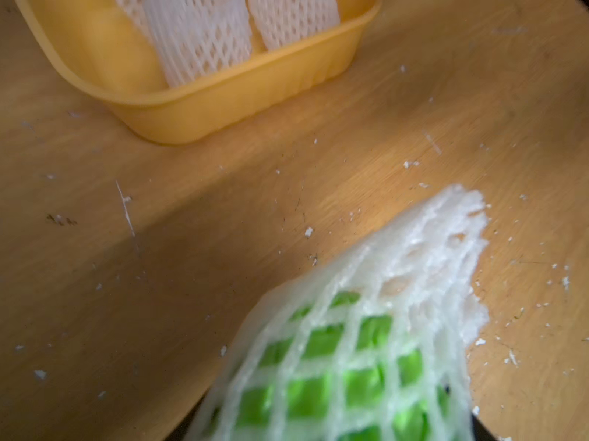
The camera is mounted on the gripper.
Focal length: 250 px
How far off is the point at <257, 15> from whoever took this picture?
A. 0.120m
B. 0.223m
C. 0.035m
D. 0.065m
B
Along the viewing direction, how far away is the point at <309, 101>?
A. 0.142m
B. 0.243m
B
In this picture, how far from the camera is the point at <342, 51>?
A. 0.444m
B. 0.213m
B
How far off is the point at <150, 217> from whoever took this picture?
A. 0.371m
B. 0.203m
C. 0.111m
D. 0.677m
B
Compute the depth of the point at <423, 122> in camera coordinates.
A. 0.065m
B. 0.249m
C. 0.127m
B
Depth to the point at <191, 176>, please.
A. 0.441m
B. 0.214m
B
